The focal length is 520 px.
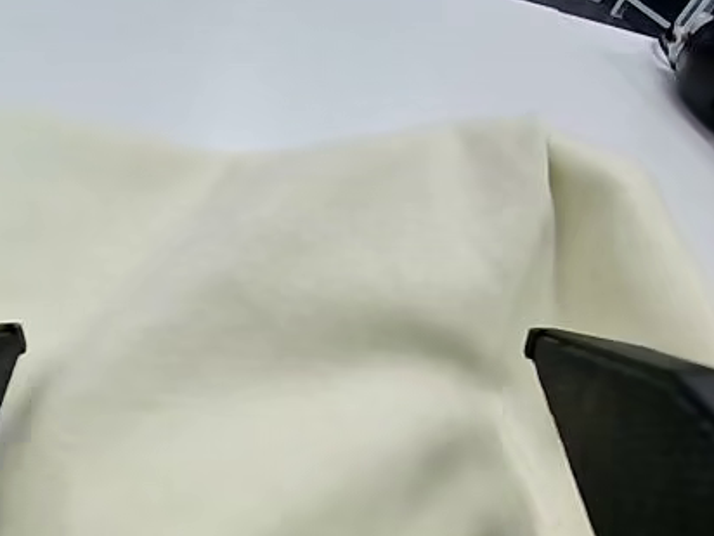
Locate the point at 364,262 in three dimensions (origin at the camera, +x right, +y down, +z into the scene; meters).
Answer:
(0.002, -0.001, 0.121)

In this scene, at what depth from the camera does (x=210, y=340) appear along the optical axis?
10.3 centimetres

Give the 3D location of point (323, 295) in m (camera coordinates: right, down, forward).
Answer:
(-0.007, 0.006, 0.114)

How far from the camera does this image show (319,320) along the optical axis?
11.1 cm

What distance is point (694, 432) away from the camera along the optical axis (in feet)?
0.216

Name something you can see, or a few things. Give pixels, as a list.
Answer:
- T-shirt (297,467)

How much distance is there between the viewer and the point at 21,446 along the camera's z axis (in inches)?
3.34

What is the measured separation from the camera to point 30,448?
0.085 m

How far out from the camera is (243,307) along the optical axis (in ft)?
0.356

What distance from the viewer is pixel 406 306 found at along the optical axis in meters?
0.118

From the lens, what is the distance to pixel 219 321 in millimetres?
106
